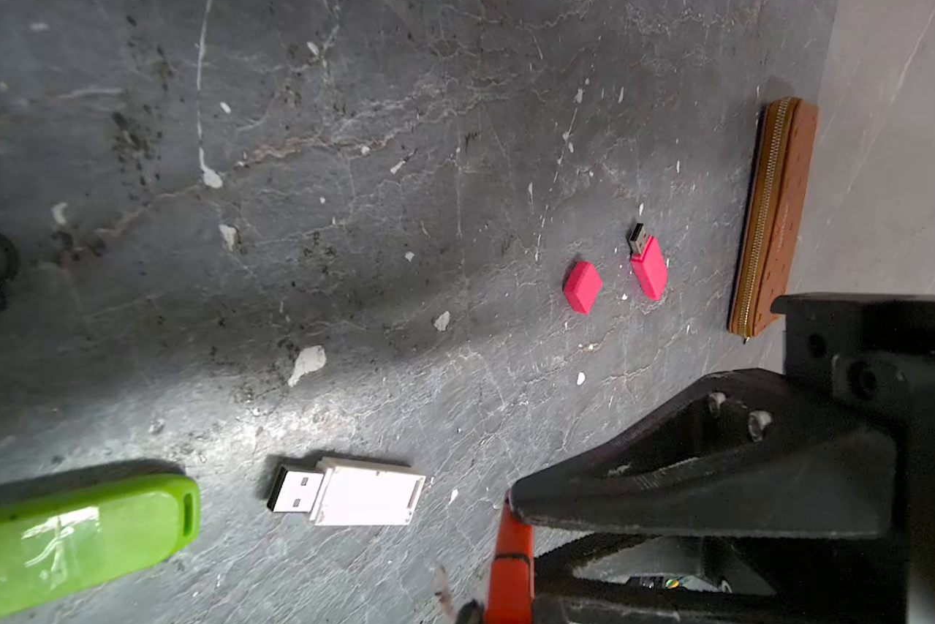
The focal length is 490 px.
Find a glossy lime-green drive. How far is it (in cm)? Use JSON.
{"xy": [12, 556], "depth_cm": 9.3}
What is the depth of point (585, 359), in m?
0.270
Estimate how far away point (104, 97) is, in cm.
9.5
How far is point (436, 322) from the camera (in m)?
0.177
